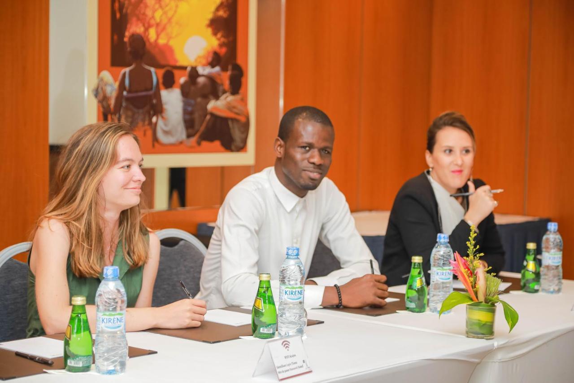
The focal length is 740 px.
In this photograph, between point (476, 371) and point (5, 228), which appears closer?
point (476, 371)

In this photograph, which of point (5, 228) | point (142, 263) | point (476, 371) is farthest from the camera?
point (5, 228)

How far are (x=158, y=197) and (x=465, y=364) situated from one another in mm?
2966

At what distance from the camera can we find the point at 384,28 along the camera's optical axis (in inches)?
245

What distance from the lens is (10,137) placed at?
3.71m

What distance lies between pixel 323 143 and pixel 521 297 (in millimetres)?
955

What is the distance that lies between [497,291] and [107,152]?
1.24 metres

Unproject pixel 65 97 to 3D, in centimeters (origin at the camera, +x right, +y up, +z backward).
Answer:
(-118, 50, -393)

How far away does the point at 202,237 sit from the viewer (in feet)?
14.8

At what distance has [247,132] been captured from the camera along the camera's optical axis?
5.00 metres

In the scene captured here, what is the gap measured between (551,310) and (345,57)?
146 inches

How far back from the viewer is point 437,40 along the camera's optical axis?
21.7 ft

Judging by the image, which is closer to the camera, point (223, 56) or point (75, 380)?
point (75, 380)

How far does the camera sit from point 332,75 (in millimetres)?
5840

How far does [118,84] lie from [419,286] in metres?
2.41

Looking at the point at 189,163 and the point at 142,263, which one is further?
the point at 189,163

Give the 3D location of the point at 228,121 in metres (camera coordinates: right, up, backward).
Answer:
(-0.39, 0.46, -4.88)

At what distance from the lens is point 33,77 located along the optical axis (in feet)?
12.5

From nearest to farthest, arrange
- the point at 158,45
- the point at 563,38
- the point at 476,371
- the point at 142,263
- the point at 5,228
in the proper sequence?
the point at 476,371
the point at 142,263
the point at 5,228
the point at 158,45
the point at 563,38

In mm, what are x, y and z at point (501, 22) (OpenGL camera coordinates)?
(1792, 1412, -6188)

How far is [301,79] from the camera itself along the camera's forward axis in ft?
18.4

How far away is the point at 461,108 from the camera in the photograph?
254 inches

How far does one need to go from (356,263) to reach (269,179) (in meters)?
0.51
